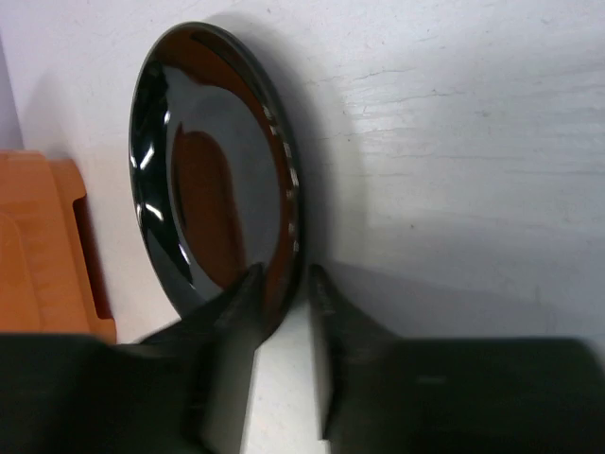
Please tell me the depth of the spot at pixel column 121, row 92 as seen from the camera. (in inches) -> 10.3 inches, roughly.
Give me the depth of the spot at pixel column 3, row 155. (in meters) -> About 0.338 meters.
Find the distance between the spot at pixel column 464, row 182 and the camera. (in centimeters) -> The camera is 10.0 centimeters from the spot at pixel column 464, row 182.
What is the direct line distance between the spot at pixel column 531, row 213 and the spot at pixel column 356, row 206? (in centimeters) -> ~5.4 centimeters
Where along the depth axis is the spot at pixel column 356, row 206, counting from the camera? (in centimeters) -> The depth is 12.8 centimeters.
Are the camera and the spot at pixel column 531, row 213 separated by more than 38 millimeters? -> Yes.
